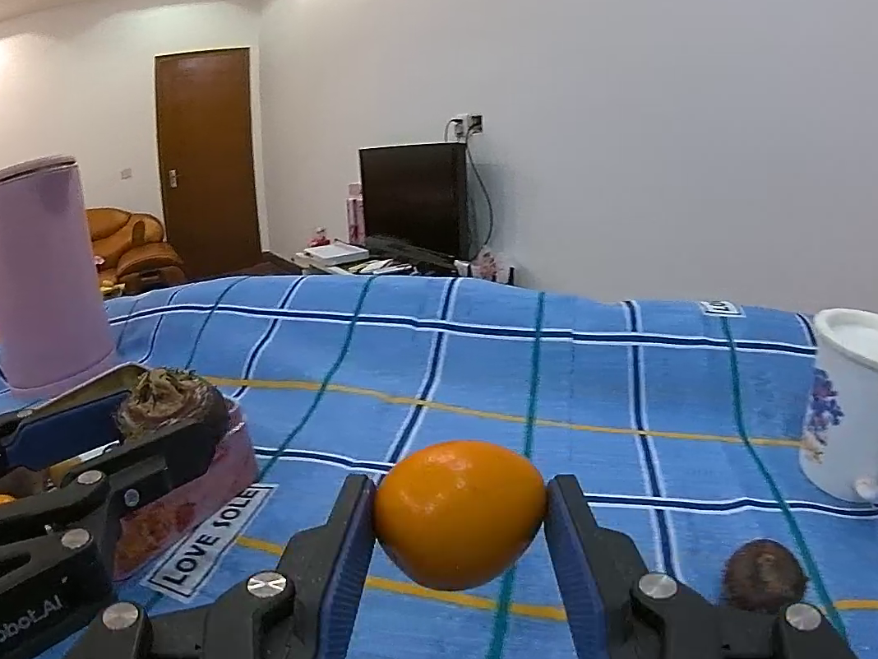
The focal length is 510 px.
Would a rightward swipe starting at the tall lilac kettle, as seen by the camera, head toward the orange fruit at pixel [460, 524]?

yes

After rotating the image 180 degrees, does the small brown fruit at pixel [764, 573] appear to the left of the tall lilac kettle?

yes

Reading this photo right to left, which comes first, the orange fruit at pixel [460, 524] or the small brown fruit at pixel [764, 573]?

the small brown fruit

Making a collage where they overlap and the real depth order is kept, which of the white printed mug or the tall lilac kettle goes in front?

the white printed mug

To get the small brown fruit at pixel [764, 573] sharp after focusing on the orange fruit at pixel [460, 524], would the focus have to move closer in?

no

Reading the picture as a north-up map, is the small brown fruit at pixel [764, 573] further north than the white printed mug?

no

